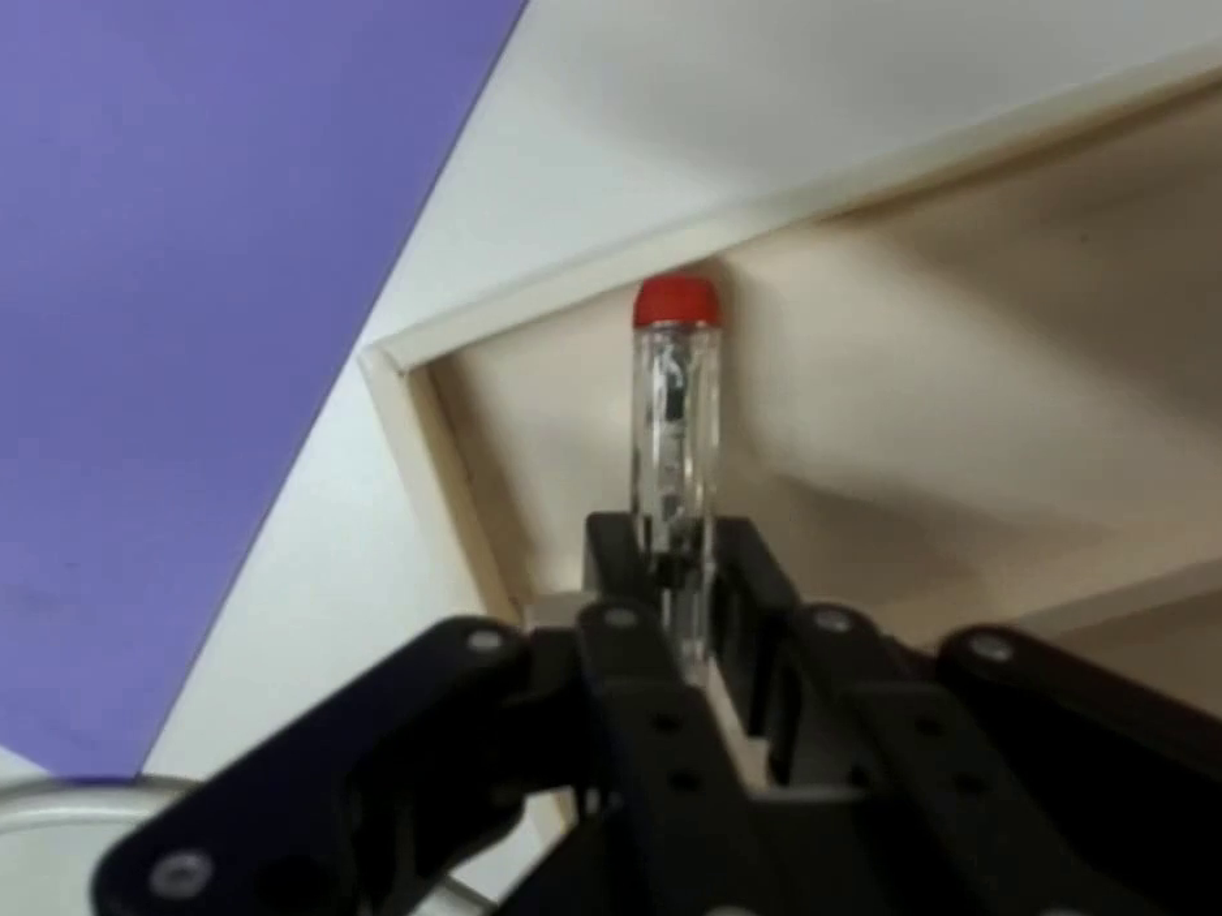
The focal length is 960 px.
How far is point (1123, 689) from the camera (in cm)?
11.2
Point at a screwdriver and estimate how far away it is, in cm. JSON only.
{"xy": [676, 404], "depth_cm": 17.0}
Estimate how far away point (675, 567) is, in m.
0.16
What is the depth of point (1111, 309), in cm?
18.7
